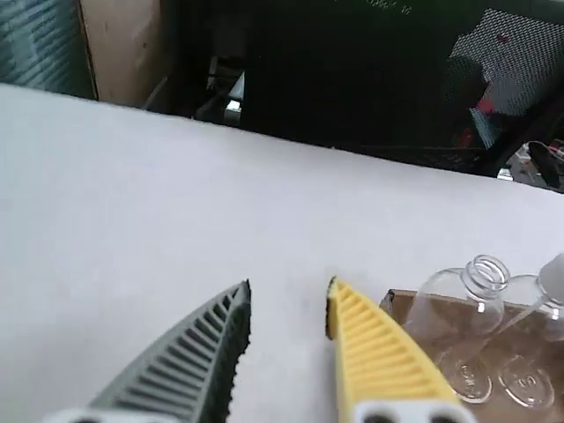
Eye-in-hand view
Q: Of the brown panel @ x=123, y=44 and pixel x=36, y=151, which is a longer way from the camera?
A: The brown panel @ x=123, y=44, by depth.
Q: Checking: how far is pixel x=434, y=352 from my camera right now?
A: About 254 mm from the camera.
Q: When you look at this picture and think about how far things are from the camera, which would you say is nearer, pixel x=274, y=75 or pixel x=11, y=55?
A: Pixel x=274, y=75, I think.
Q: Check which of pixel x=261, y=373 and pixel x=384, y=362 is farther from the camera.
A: Pixel x=261, y=373 sits farther back.
